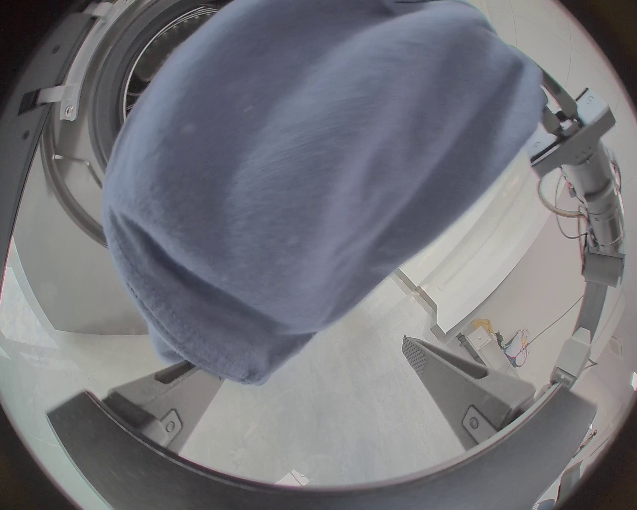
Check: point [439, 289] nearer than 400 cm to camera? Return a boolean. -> True
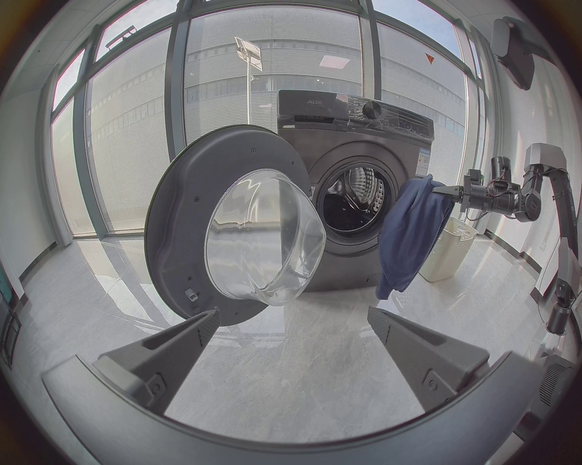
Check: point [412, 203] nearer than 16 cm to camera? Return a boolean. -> False
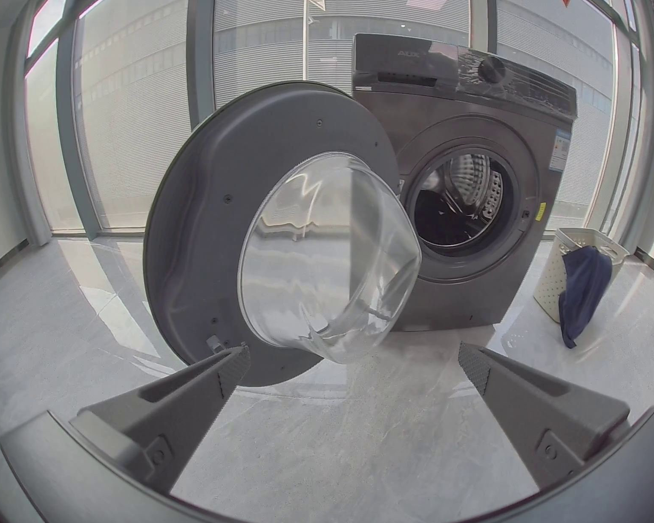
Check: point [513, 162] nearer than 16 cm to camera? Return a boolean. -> False
